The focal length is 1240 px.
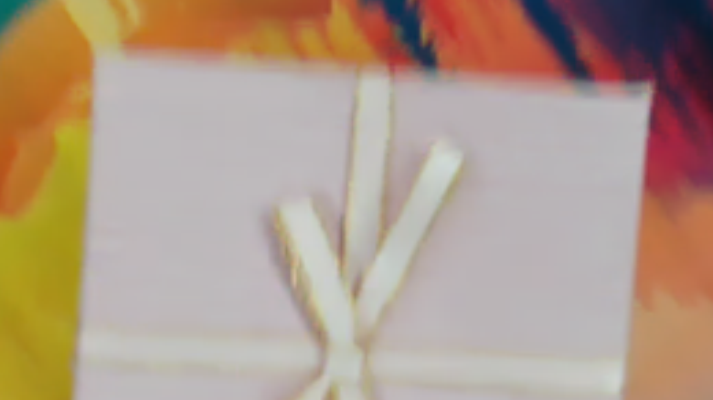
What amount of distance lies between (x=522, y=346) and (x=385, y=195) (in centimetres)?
5.1

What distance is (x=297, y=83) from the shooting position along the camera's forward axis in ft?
1.050

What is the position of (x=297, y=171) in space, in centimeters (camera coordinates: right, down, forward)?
(-1.5, -0.7, 31.5)

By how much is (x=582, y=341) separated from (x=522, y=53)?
124 millimetres

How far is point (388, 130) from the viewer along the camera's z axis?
0.321 metres

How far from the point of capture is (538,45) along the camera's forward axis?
410 millimetres

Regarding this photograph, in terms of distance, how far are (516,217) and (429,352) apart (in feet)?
0.137

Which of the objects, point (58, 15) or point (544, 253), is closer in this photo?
point (544, 253)

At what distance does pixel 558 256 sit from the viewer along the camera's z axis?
0.320 meters

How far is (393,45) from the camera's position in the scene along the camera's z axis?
40.4 centimetres

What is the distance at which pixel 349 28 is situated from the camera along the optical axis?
0.402 meters

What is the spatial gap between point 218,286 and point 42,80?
12.1 centimetres

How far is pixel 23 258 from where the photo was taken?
0.393 metres

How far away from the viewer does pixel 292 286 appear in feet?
1.014

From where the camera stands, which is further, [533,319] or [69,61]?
[69,61]

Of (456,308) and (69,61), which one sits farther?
(69,61)

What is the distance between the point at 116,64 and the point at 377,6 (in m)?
0.115

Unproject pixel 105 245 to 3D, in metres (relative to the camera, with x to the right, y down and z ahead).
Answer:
(-0.063, 0.011, 0.306)

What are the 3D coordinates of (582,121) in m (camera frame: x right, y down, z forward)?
(0.060, -0.021, 0.330)

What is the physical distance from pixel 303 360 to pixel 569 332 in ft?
0.223

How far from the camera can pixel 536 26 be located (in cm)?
40.9
